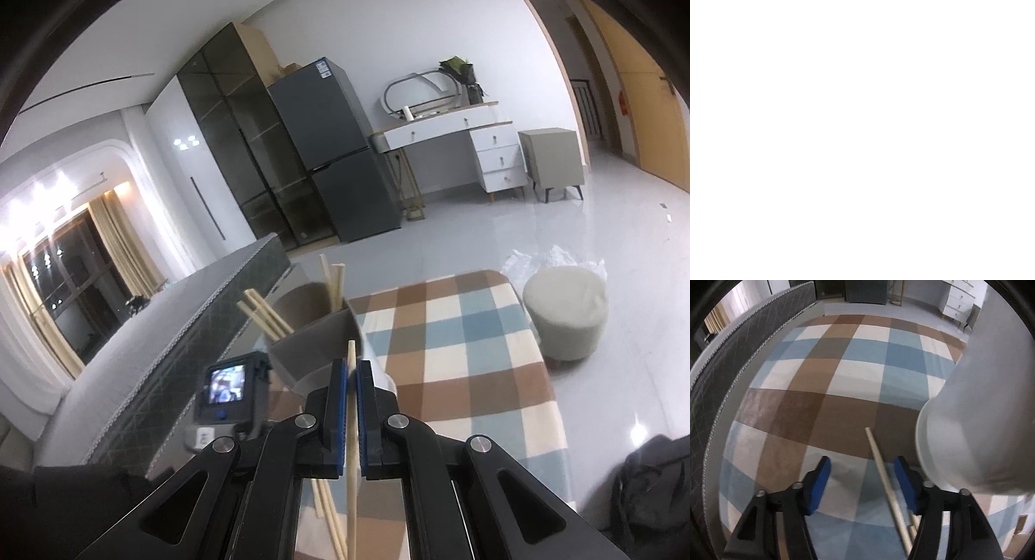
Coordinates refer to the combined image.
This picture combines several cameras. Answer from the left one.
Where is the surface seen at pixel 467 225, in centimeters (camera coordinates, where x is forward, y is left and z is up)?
(151.3, -72.0, 46.1)

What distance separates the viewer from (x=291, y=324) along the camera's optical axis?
0.32 metres

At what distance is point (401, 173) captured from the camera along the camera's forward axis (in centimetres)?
197.5

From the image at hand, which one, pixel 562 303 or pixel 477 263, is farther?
pixel 477 263

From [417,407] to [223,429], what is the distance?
0.758 ft

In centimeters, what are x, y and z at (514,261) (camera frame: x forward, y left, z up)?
(99.2, -70.8, 16.2)

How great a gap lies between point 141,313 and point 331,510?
192.2cm

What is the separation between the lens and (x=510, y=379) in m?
0.28

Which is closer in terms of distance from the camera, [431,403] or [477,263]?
[431,403]

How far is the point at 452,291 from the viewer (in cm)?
48.0

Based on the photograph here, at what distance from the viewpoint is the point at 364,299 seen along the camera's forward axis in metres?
0.58

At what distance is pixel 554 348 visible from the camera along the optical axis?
1.698 feet

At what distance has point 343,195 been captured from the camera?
180.9cm

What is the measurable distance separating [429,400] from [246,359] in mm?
232

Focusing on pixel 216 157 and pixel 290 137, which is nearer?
pixel 290 137

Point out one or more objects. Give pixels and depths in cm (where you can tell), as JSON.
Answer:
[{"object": "pale wooden chopstick", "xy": [351, 435]}, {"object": "grey divided utensil holder", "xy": [322, 341], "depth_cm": 30.3}, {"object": "round beige stool", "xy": [568, 311], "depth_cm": 48.7}]

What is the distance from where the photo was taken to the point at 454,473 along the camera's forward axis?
64mm

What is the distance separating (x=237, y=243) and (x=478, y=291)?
2.47 metres
